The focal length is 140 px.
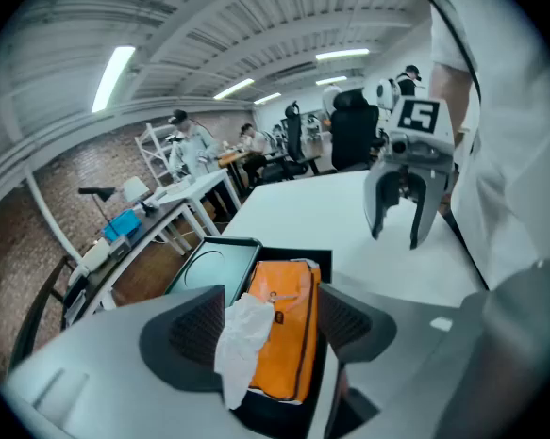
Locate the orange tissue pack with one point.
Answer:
[291, 352]

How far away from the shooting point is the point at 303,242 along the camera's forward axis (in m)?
0.315

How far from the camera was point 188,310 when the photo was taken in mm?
50

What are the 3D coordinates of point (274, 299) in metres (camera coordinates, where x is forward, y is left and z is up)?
(0.148, 0.001, -0.090)

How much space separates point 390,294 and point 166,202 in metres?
1.604

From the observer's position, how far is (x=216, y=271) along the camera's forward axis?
21.9 cm

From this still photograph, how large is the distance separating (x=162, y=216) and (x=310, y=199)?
102.0 centimetres

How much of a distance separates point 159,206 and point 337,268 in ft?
4.886

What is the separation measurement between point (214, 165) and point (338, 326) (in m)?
1.835

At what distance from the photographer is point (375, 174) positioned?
16.5 centimetres

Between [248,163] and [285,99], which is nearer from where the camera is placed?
[248,163]

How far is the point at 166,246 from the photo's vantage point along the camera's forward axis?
2.023 m

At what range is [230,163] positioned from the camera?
7.781 ft

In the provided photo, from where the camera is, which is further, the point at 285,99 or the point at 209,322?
the point at 285,99

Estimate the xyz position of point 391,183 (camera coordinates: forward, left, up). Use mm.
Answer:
(160, -160, 48)

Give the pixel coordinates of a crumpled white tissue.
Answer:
(241,345)

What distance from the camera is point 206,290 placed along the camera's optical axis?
70 mm

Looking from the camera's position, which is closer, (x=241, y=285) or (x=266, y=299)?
(x=266, y=299)

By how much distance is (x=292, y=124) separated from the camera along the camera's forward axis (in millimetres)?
1382
